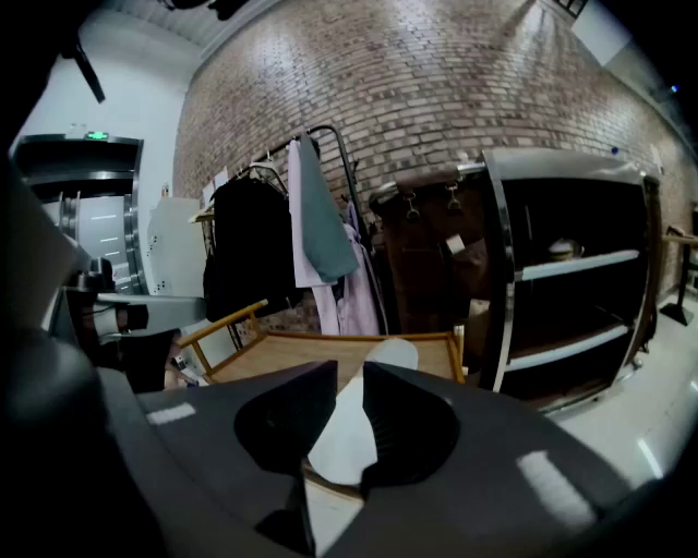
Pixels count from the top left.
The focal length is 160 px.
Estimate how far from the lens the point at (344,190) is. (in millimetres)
The depth is 834 mm.
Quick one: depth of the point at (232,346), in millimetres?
I'd estimate 1226 mm.
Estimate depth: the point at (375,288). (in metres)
Somewhere near 0.575 m.
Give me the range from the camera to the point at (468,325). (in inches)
It's roughly 15.1 in from the lens.
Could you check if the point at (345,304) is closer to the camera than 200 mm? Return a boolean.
False
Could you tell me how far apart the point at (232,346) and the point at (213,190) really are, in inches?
They're about 56.6 in apart.
